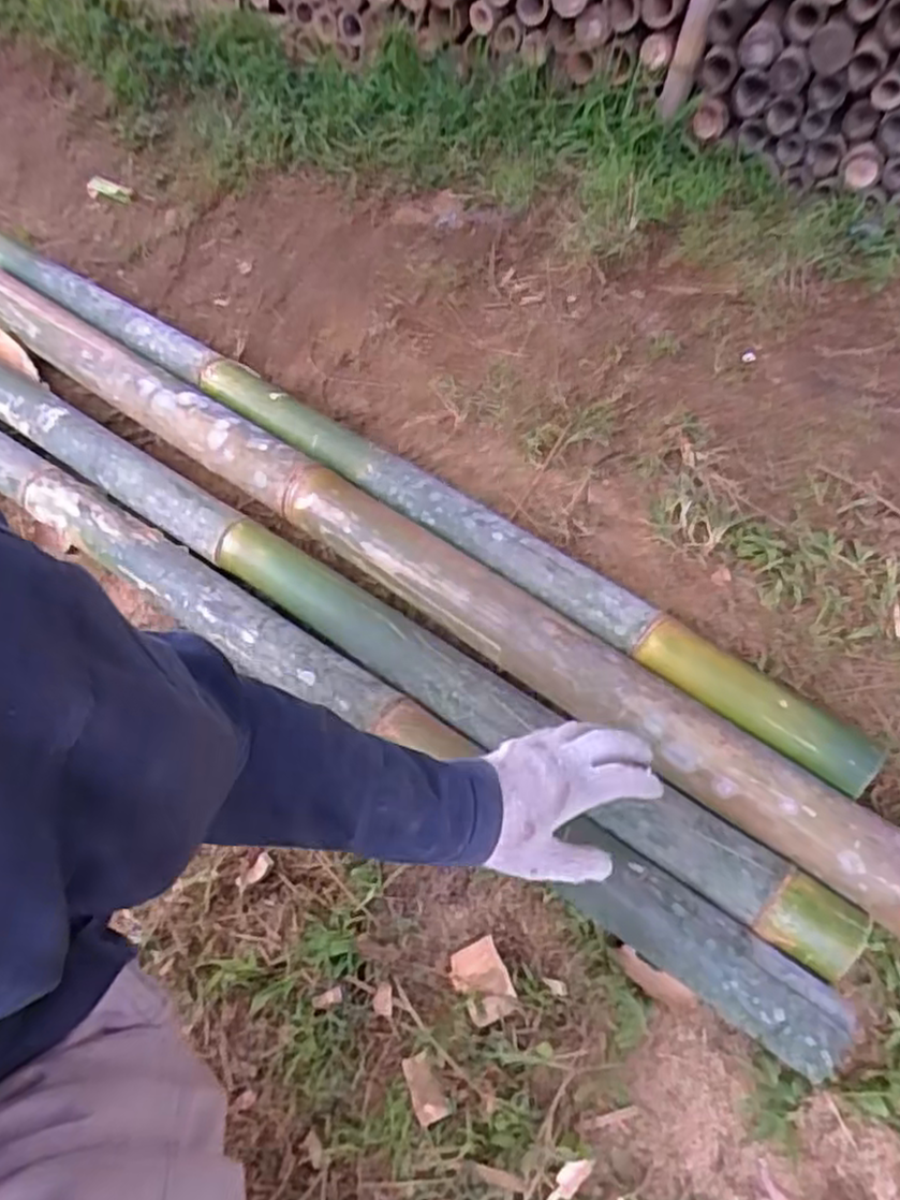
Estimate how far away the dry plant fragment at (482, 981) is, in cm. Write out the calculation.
Edge pixels: (464, 946), (500, 1020)
True size ≈ 6.9 cm
Size in pixels = √((500 − 464)² + (1020 − 946)²) = 82 px
Focal length ≈ 780 px
Depth = focal length × true size ÷ size in pixels = 780 × 6.9 ÷ 82 = 65.6 cm
